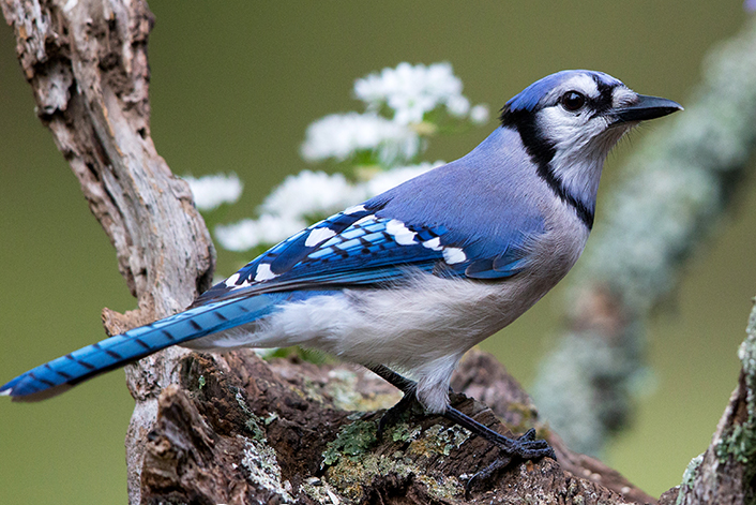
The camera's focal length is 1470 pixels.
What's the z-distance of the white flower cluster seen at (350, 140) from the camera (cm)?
It's 57.0 centimeters away.

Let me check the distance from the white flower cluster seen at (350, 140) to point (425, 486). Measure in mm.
Looks like 169 millimeters.

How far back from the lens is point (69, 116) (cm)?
Close to 50.9 centimeters.

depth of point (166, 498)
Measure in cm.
The camera is 38.5 centimeters from point (166, 498).

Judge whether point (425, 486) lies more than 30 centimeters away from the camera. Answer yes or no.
yes

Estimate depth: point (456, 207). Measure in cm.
About 49.5 centimeters from the camera.

